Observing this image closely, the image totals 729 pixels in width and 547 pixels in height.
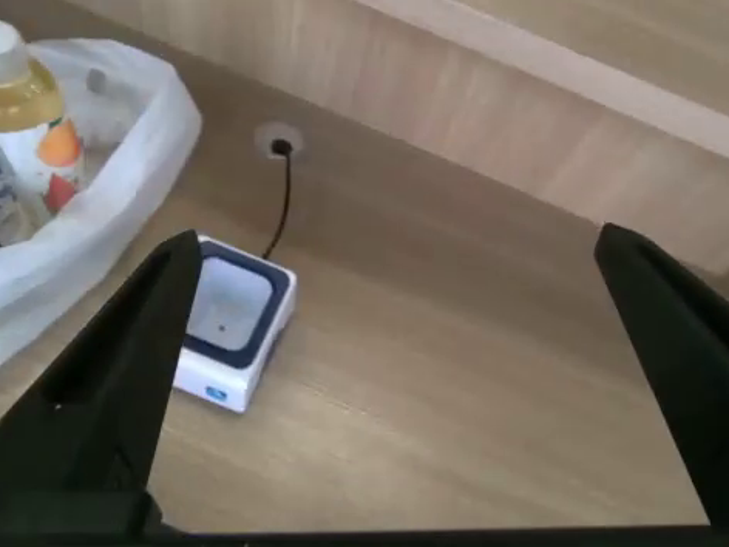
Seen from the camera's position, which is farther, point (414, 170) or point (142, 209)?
point (414, 170)

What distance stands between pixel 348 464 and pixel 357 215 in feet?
0.843

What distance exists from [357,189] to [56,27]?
0.401 metres

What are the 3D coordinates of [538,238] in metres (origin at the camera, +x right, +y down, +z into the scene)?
(0.205, -0.041, 0.596)

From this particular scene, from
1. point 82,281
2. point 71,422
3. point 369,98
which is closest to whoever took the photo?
point 71,422

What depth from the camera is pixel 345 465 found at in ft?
1.399

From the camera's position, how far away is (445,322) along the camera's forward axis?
515 millimetres

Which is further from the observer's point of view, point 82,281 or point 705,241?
point 705,241

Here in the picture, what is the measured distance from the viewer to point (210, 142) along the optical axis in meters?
0.553

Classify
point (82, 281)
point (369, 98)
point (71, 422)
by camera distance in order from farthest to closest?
point (369, 98)
point (82, 281)
point (71, 422)

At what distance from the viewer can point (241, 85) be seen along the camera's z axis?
1.962ft

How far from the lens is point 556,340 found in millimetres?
537

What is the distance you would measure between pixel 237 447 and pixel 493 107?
41.2 centimetres

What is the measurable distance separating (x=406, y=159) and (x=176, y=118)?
0.865 feet

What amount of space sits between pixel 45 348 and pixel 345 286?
0.266m

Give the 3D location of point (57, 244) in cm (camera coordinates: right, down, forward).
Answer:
(-24.3, -2.3, 39.5)

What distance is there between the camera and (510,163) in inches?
22.67

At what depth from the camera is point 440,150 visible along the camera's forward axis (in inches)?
23.14

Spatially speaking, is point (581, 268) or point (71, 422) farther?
point (581, 268)

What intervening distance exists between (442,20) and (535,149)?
260 mm

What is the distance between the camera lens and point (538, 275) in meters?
0.570

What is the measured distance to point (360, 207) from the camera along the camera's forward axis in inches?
21.96

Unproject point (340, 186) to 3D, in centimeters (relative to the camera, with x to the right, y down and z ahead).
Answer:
(-2.6, -9.8, 56.5)
